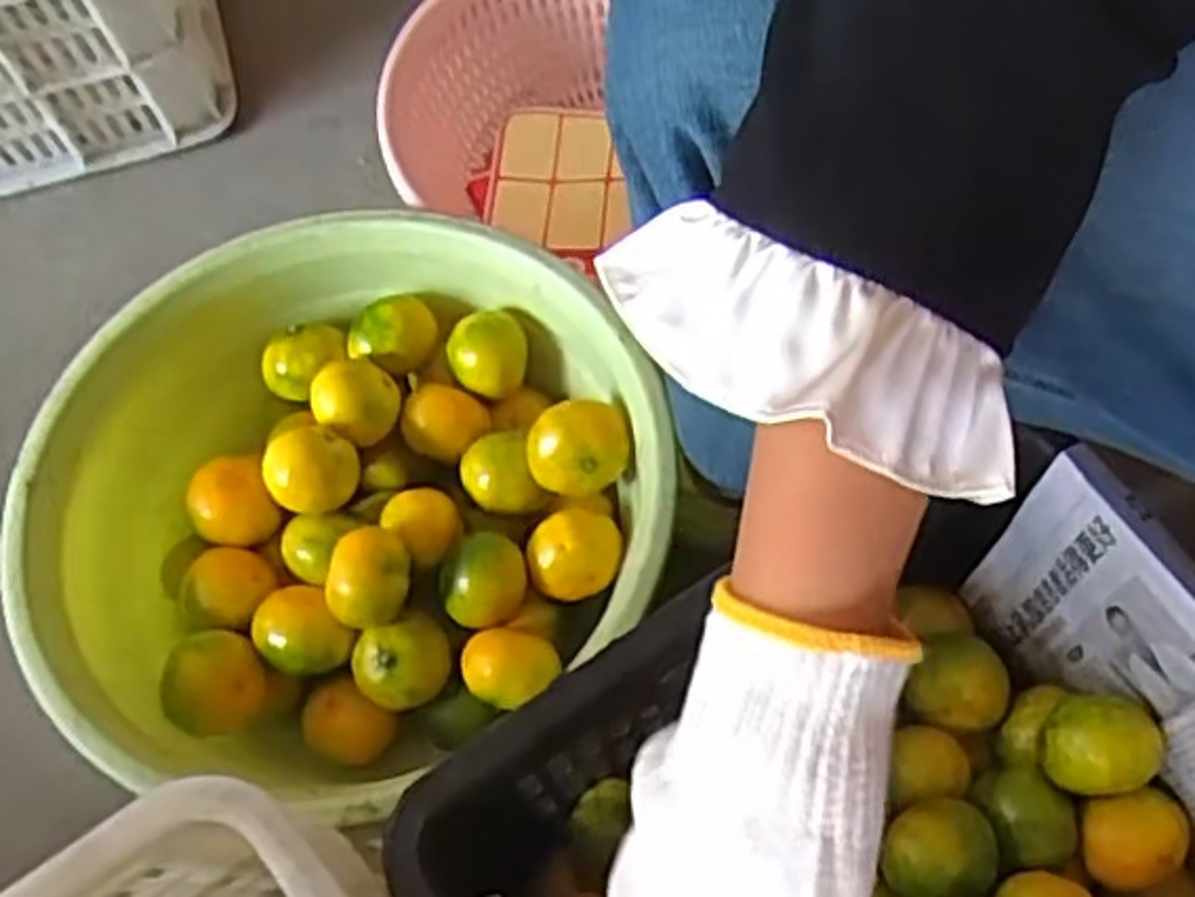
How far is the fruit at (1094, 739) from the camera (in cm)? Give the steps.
Endpoints: (1039, 747), (1166, 746)
Real size ≈ 6.1 cm
Size in the image = sqrt((1166 - 1039)^2 + (747 - 746)^2) = 127 px
Focal length ≈ 1170 px
Depth = focal length * real size / size in the image = 1170 * 6.1 / 127 = 56.2 cm
